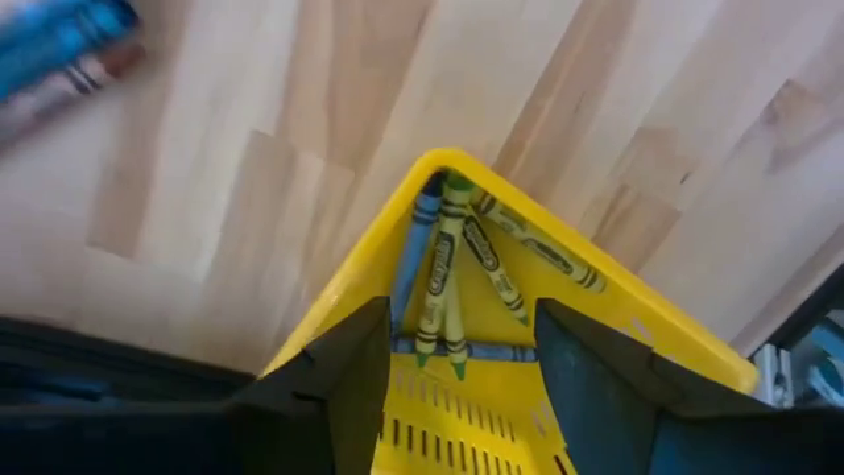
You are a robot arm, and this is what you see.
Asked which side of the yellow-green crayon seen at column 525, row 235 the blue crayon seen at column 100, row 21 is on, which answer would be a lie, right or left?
Right.

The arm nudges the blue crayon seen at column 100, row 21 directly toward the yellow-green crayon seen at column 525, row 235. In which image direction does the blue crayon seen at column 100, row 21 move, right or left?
Right.

